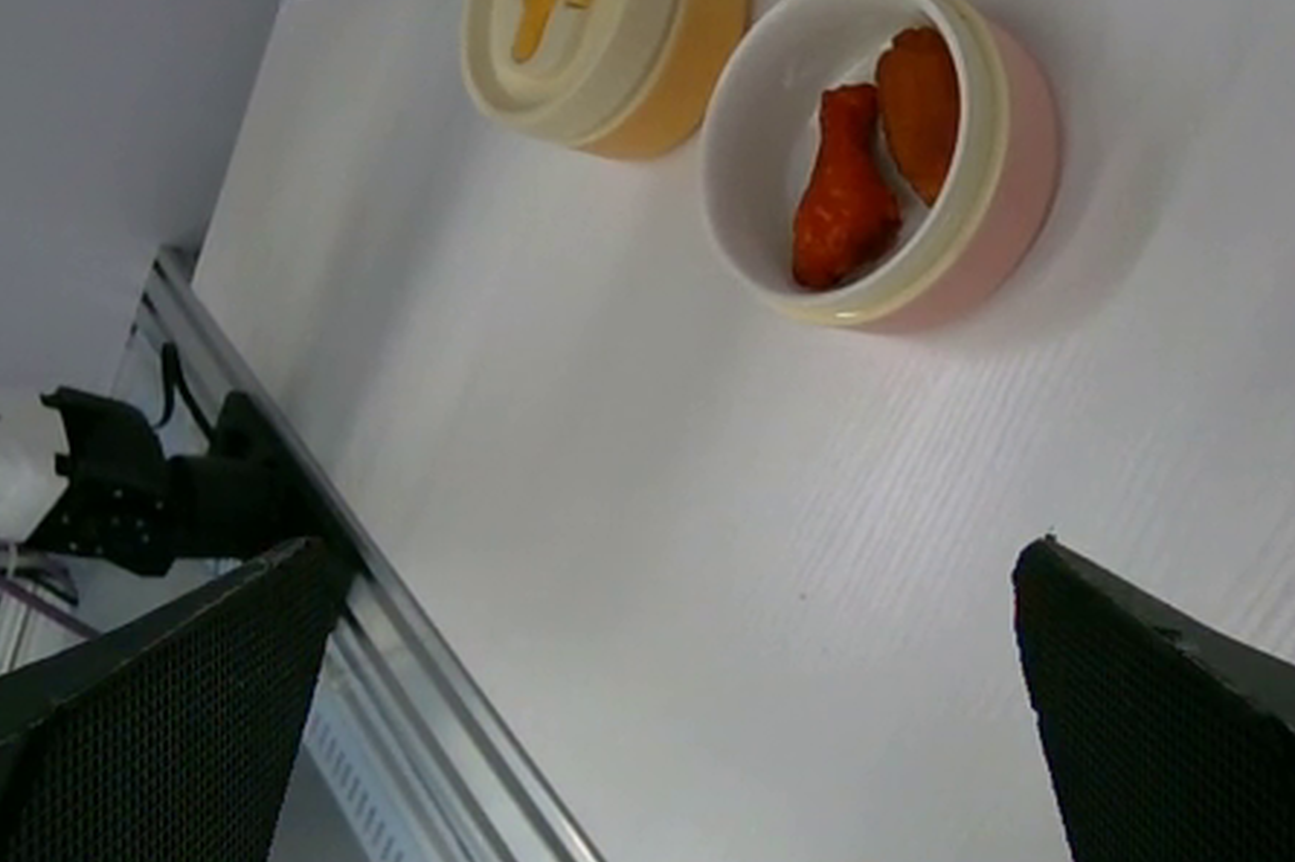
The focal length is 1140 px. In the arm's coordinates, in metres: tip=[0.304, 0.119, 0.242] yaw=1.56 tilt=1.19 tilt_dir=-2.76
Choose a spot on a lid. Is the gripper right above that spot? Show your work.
Lid: at (556, 68)
Going straight down, the gripper lands at: (1237, 577)
Gap right in the picture ≈ -0.224 m
Gap up in the picture ≈ 0.201 m
Picture right, in the arm's axes = (cos(yaw), sin(yaw)) = (cos(1.56), sin(1.56)) = (0.011, 1.000)
Picture up, in the arm's axes = (-sin(yaw), cos(yaw)) = (-1.000, 0.011)
Move = gap right × picture right + gap up × picture up = -0.224 × (0.011, 1.000) + 0.201 × (-1.000, 0.011) = (-0.203, -0.222) m
Goal = tip + move = (0.304, 0.119) + (-0.203, -0.222) = (0.101, -0.103) m
Distance to move = √((-0.203)² + (-0.222)²) = 0.301 m
Lined up (within 0.02 m)? 0.301 ≥ 0.02, so no
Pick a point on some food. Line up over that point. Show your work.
Food: at (846, 227)
Going straight down, the gripper lands at: (1237, 577)
Gap right in the picture ≈ -0.103 m
Gap up in the picture ≈ 0.115 m
Picture right, in the arm's axes = (cos(yaw), sin(yaw)) = (cos(1.56), sin(1.56)) = (0.011, 1.000)
Picture up, in the arm's axes = (-sin(yaw), cos(yaw)) = (-1.000, 0.011)
Move = gap right × picture right + gap up × picture up = -0.103 × (0.011, 1.000) + 0.115 × (-1.000, 0.011) = (-0.116, -0.102) m
Goal = tip + move = (0.304, 0.119) + (-0.116, -0.102) = (0.188, 0.017) m
Distance to move = √((-0.116)² + (-0.102)²) = 0.154 m
Lined up already (within 0.02 m)? 0.154 ≥ 0.02, so no
